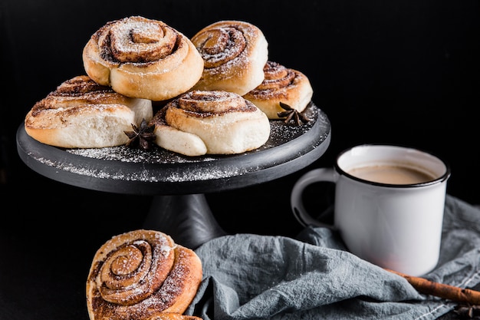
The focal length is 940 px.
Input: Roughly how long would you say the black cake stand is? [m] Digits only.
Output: 0.222
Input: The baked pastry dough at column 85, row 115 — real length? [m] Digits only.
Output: 0.099
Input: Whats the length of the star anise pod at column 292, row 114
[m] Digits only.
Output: 0.026
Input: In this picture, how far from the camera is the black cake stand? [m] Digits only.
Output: 0.694
